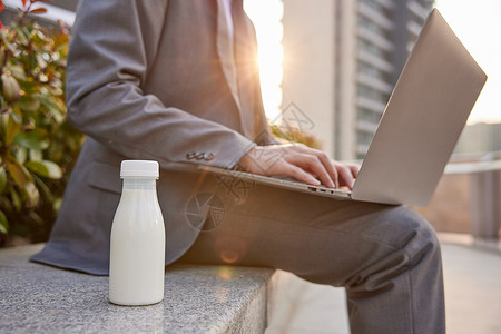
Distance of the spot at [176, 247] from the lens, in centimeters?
84.0 centimeters
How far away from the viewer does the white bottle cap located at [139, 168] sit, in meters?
0.628 meters
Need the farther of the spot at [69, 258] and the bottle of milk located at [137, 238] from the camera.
The spot at [69, 258]
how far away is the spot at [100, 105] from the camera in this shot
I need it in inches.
32.2 inches
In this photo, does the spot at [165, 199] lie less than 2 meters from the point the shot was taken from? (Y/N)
Y
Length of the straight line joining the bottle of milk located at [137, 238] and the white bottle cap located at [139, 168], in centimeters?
7.6 centimeters
